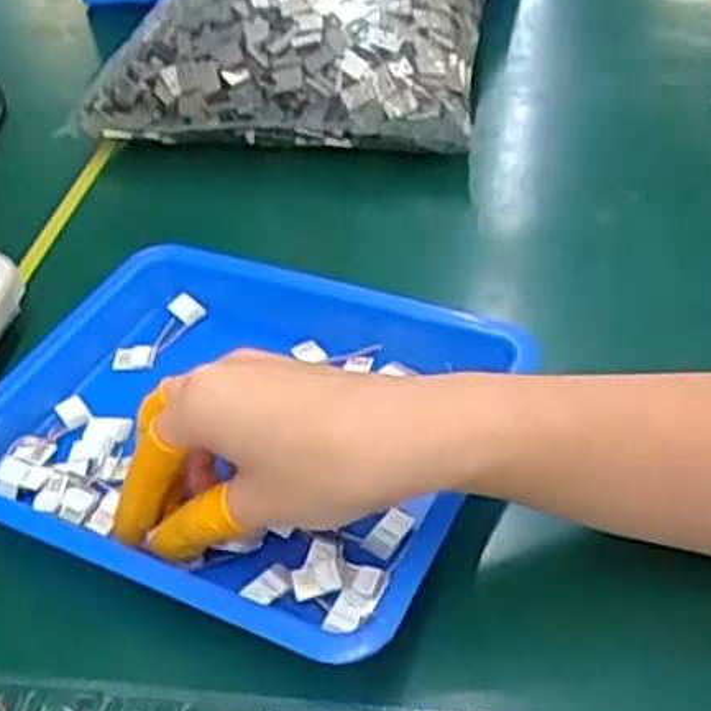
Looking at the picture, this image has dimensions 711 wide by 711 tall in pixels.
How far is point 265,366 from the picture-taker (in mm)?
334

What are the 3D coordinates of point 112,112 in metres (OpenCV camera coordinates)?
(-0.145, -0.145, 0.575)

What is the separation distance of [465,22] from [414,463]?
1.213 feet

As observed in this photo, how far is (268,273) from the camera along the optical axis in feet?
1.506

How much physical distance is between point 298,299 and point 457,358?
82 millimetres

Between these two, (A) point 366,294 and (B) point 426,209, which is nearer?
(A) point 366,294

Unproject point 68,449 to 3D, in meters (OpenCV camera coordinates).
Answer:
(-0.124, 0.040, 0.419)

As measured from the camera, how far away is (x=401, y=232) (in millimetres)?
574

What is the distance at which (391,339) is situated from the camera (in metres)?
0.439

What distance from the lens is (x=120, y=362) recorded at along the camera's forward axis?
0.458 metres

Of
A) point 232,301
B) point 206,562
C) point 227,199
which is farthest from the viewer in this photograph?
point 227,199

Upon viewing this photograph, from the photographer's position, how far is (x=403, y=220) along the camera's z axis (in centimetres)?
57.2

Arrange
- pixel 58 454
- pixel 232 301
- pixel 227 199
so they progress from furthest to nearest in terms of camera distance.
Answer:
1. pixel 227 199
2. pixel 232 301
3. pixel 58 454

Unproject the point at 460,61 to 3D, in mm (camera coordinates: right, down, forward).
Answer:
(61, -171, 563)

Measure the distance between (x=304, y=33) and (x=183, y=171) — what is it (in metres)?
0.119

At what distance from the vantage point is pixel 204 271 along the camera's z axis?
1.560 feet

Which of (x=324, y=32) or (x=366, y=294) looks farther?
(x=324, y=32)

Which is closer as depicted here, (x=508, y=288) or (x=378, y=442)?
(x=378, y=442)

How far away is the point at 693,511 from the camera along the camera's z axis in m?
0.324

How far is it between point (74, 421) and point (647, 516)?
247 mm

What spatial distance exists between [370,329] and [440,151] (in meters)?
0.151

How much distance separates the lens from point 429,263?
0.564m
